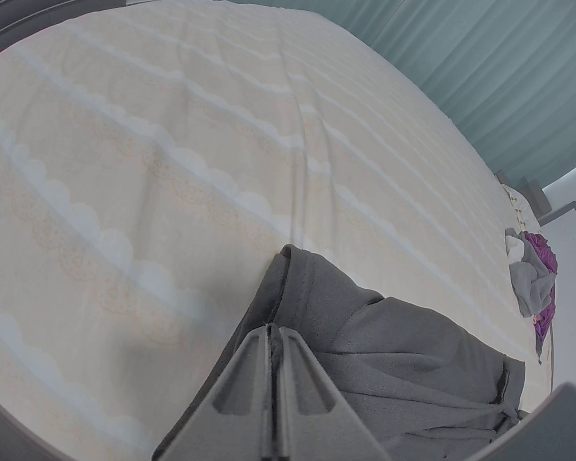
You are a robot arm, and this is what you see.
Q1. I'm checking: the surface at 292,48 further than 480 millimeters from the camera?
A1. No.

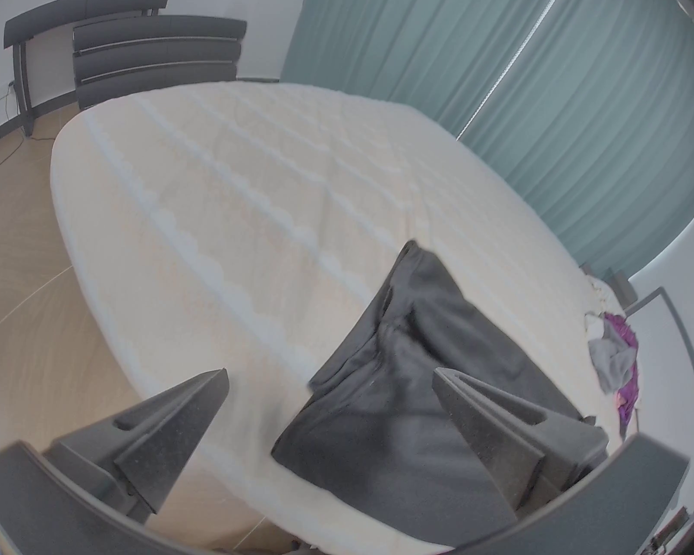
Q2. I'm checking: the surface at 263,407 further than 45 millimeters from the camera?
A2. Yes.

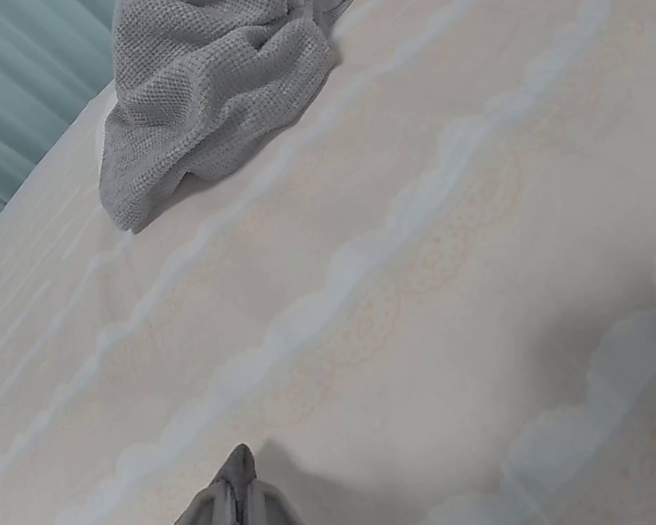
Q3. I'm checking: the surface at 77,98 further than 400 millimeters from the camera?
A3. Yes.

